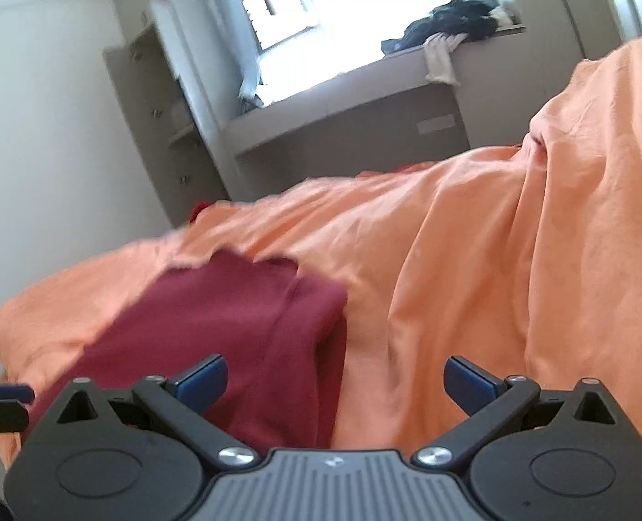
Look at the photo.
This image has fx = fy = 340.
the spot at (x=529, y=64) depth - 1.18 metres.
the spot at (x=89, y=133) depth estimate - 1.70 metres.
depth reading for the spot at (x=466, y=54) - 1.28 metres.
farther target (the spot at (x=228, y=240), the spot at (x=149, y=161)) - The spot at (x=149, y=161).
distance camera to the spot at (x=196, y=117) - 1.79 metres.
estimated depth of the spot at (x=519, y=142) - 1.39 metres.
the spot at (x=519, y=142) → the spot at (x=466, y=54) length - 0.50 metres.
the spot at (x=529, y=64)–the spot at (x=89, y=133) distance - 2.51 metres.
